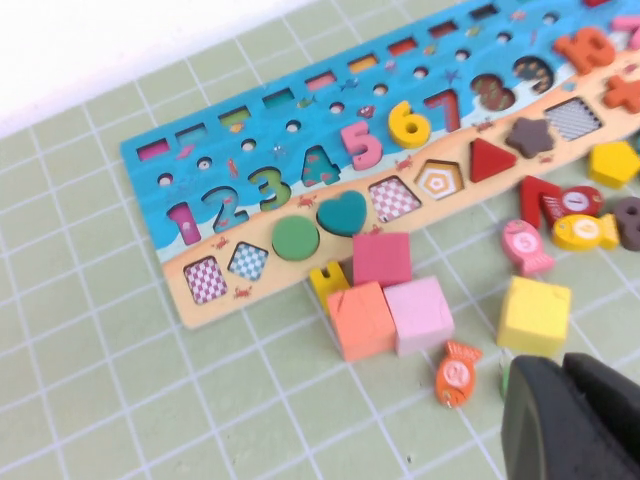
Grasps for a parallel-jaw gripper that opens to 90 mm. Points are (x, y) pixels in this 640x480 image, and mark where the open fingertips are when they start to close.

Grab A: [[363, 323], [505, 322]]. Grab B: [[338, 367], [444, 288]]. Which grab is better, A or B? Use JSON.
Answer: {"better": "B", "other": "finger_hits_object"}

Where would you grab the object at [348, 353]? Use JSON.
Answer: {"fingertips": [[322, 307], [459, 320]]}

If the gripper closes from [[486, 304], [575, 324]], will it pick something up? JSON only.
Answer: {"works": true}

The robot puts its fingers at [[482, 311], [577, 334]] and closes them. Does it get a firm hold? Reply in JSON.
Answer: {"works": true}

